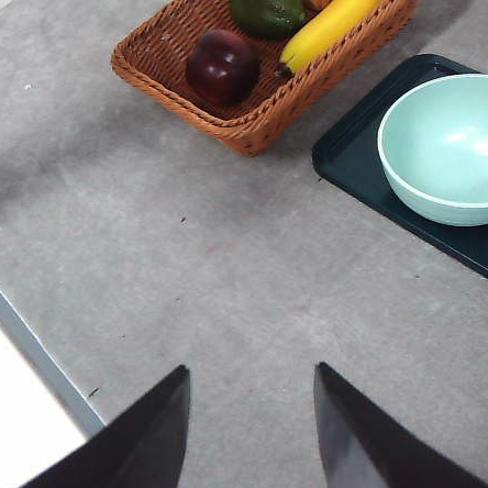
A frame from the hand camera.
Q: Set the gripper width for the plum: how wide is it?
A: 6.3 centimetres
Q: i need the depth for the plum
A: 43.2 centimetres
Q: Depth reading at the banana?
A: 42.9 centimetres
